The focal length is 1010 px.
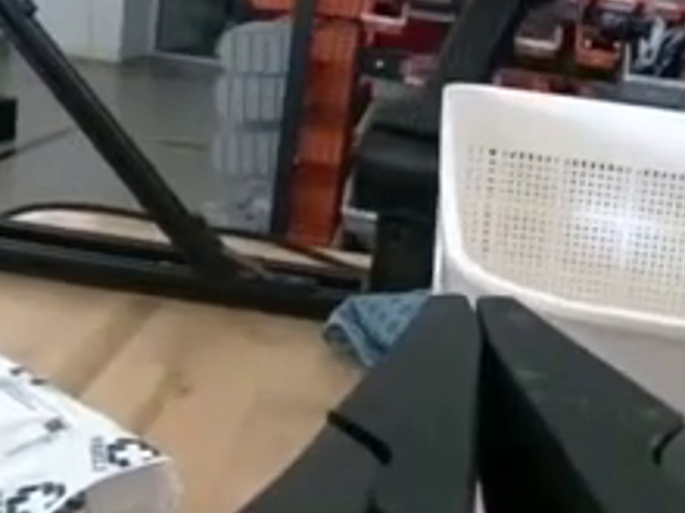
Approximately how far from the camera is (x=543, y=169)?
40.9cm

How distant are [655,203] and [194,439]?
0.276 metres

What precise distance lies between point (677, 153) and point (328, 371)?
30.5 cm

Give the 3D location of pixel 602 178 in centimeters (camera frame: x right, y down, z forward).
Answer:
(10.6, -3.2, 40.9)

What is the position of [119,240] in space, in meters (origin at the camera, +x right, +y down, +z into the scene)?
(-0.172, -0.014, 0.790)

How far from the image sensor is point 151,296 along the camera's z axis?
73.8cm

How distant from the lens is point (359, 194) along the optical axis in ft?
2.421

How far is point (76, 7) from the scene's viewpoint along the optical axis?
502.2 cm

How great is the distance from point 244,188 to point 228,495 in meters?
2.216

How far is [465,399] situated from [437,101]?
0.640 m

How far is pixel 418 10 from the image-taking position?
2250 mm

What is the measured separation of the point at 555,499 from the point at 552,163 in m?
0.346

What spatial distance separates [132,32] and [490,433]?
16.994 feet

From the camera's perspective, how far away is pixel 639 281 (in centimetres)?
41.1

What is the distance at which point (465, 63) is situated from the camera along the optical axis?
2.390 feet

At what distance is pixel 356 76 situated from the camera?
2404 millimetres

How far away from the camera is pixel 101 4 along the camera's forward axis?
500.2 centimetres

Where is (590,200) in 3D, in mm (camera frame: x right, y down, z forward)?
(101, -23, 409)
